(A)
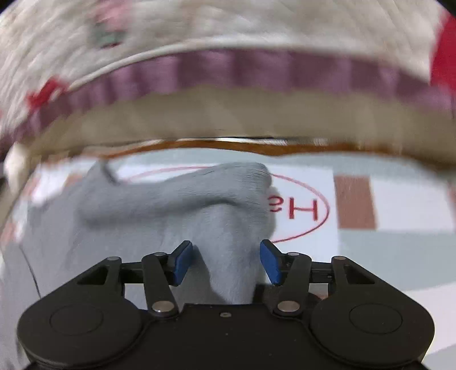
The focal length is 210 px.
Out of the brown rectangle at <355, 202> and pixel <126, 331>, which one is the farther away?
brown rectangle at <355, 202>
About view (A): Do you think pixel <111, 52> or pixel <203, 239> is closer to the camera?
pixel <203, 239>
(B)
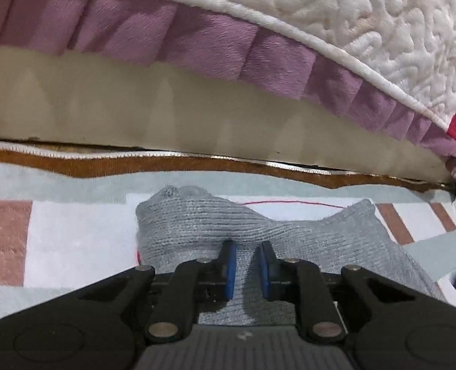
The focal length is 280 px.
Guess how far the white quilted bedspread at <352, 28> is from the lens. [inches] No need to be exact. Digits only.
7
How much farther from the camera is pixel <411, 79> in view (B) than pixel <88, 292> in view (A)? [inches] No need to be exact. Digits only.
7
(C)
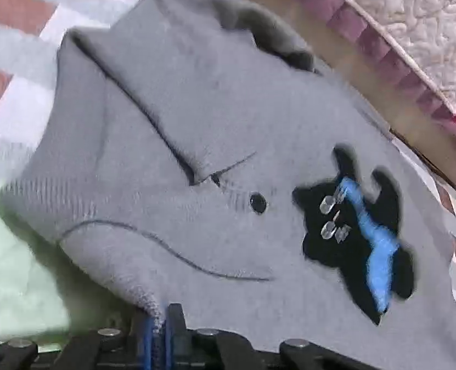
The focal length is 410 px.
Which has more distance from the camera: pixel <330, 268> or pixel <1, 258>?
pixel <330, 268>
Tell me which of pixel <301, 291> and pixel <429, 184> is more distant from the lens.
pixel <429, 184>
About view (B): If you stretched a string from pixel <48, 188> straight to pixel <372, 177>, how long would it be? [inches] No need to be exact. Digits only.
16
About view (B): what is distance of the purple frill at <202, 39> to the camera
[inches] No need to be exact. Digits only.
7
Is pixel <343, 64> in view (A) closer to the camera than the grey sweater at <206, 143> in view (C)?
yes
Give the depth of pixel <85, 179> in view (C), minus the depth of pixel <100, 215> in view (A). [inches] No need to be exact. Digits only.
3
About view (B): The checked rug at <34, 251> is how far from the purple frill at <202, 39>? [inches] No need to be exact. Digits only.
7
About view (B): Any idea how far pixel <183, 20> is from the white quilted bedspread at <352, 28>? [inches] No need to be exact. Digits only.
5
